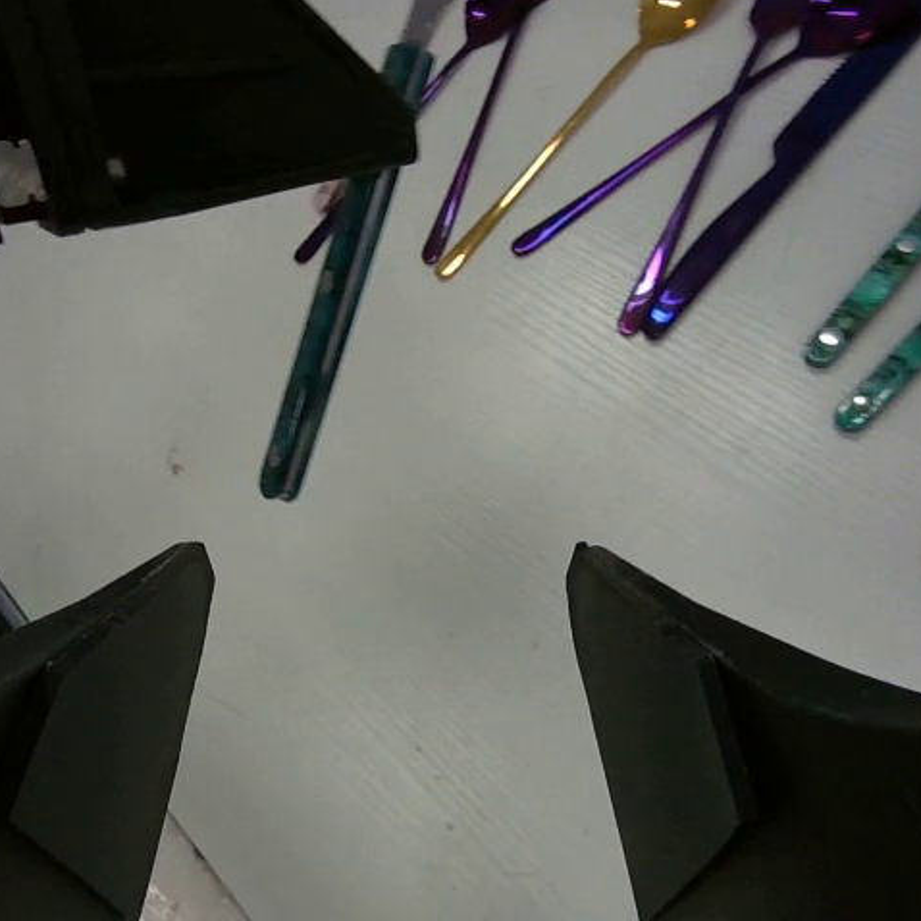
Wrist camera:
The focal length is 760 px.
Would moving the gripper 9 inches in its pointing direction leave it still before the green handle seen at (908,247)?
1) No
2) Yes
1
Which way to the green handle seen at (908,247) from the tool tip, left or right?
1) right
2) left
1
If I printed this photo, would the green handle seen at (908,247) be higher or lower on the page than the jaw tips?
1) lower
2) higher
2
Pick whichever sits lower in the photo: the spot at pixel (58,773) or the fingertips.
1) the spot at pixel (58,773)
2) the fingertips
1
